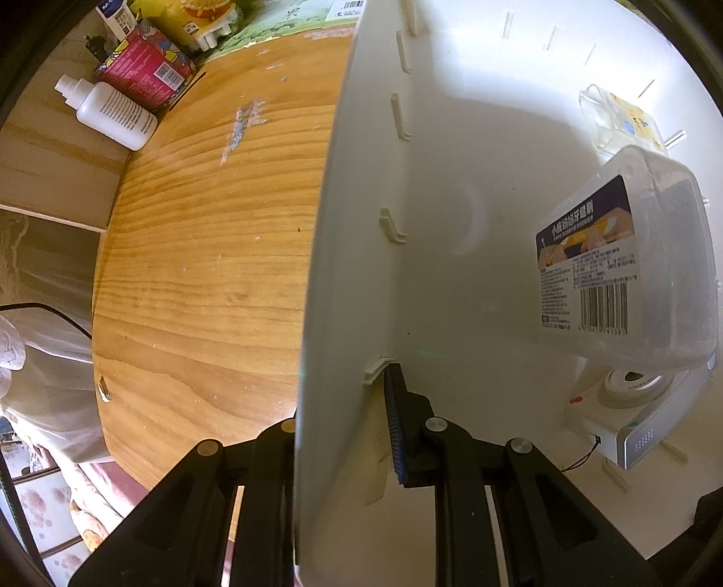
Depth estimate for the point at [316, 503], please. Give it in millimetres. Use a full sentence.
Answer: Measured from the camera, the point at [316, 503] is 60 mm away.
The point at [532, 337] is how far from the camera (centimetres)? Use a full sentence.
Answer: From where the picture was taken, the point at [532, 337] is about 11.8 cm away.
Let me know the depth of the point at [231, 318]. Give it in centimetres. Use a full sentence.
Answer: Measured from the camera, the point at [231, 318] is 14.8 cm away.
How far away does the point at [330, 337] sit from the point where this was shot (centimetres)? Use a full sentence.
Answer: From the lens, the point at [330, 337] is about 6.6 cm away.
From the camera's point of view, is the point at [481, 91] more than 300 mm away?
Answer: No.
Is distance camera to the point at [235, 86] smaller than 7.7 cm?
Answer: No.
